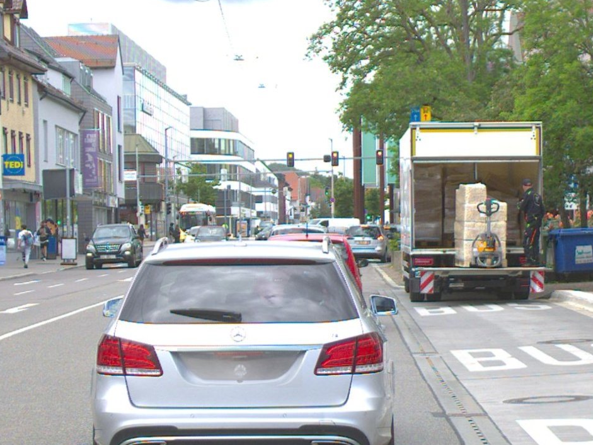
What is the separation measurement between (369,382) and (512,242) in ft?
92.7

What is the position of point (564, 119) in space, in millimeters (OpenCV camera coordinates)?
(5903, -2250, 47640)

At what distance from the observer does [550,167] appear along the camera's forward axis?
4887 centimetres

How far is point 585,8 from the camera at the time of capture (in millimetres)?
47453

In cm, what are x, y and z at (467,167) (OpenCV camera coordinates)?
(378, -119, 4771)

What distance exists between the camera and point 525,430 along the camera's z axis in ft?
53.5

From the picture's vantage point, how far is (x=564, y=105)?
4734cm

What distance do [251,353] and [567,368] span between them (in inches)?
439

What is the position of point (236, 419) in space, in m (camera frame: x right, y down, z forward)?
(-0.33, 1.08, 11.85)

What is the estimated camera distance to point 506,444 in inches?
605

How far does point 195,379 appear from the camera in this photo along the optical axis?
11906mm

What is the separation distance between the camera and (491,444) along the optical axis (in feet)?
50.3

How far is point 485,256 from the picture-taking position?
40.2m

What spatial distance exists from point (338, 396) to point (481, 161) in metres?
36.1

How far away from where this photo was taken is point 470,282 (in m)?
41.6

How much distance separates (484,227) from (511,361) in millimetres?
16165
